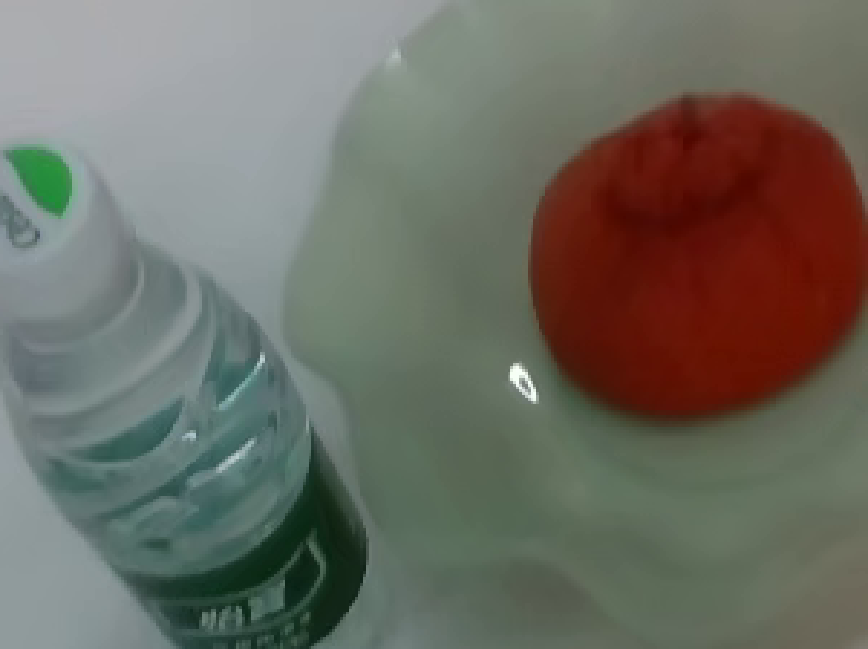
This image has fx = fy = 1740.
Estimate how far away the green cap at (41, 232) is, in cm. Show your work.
Actual size ≈ 3.4 cm
Edge pixels: (41, 142), (41, 324)
Apparent size = 324 - 142 = 182 px
Depth = focal length * actual size / apparent size = 1740 * 3.4 / 182 = 32.5 cm
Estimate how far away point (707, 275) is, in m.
0.435
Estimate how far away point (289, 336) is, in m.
0.451
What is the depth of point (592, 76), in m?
0.491
